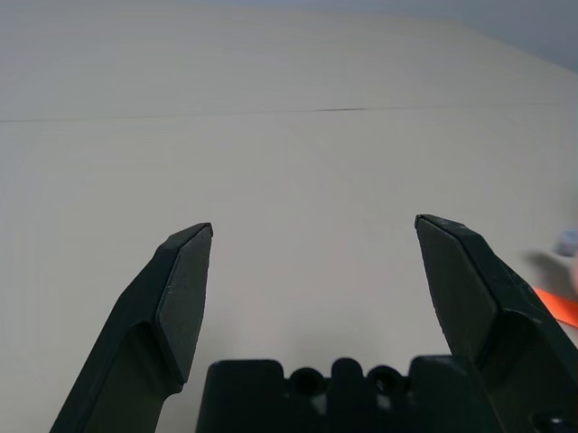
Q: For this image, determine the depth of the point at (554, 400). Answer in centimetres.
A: 6.6 centimetres
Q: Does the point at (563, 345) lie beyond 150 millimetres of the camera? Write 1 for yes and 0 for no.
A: 0
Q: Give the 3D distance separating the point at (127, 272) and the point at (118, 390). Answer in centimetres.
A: 16.8 centimetres
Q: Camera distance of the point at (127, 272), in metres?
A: 0.222 metres
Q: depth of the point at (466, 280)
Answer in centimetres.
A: 8.8 centimetres
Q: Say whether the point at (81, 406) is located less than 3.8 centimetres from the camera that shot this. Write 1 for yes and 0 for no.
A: 0
